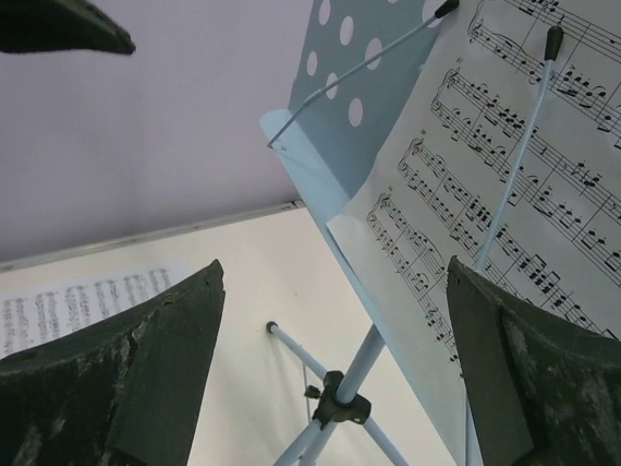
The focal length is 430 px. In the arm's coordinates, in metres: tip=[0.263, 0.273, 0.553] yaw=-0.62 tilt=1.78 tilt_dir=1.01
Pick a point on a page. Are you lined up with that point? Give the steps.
Page: pixel (594, 247)
Going straight down, the gripper lands: below the image
Error right in the image: about 0.096 m
Error up in the image: about 0.014 m
Image right, in the arm's axes = (cos(yaw), sin(yaw)) = (cos(-0.62), sin(-0.62)) = (0.814, -0.581)
Image up, in the arm's axes = (-sin(yaw), cos(yaw)) = (0.581, 0.814)
Move = error right * image right + error up * image up = 0.096 * (0.814, -0.581) + 0.014 * (0.581, 0.814) = (0.086, -0.044) m
Goal = tip + move = (0.263, 0.273) + (0.086, -0.044) = (0.349, 0.229) m
Distance to move = sqrt(0.086^2 + (-0.044)^2) = 0.097 m
Lined up (within 0.02 m)? 0.097 >= 0.02, so no
